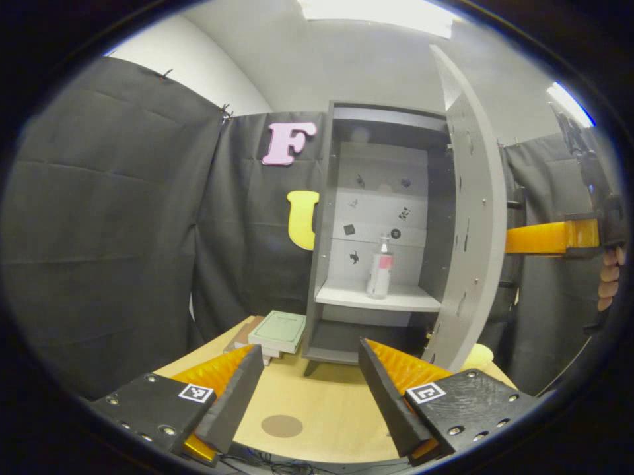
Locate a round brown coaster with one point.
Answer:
(281, 425)

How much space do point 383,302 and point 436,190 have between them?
20.36 inches

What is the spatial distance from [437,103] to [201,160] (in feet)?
9.375

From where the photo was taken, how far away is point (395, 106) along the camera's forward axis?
0.550 meters

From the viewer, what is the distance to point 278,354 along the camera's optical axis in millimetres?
697

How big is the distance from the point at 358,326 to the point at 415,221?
56.4cm

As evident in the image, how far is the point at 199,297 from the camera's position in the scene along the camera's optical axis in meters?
1.190

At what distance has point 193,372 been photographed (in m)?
0.086

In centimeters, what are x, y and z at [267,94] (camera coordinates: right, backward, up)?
(-72.5, -242.8, 246.0)

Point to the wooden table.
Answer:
(319, 409)

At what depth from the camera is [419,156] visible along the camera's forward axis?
33.39 inches

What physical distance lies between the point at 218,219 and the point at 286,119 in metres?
0.906

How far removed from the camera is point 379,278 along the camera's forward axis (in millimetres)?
639

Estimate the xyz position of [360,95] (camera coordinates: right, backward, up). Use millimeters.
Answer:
(614, -2207, 2180)

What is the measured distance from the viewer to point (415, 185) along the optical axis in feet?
2.796

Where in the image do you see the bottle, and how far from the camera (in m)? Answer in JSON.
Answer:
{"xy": [380, 267], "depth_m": 0.639}

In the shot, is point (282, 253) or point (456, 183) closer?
point (456, 183)

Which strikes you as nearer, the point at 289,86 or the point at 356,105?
the point at 356,105

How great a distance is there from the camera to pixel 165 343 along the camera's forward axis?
86.2 cm

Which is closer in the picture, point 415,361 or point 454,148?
point 415,361
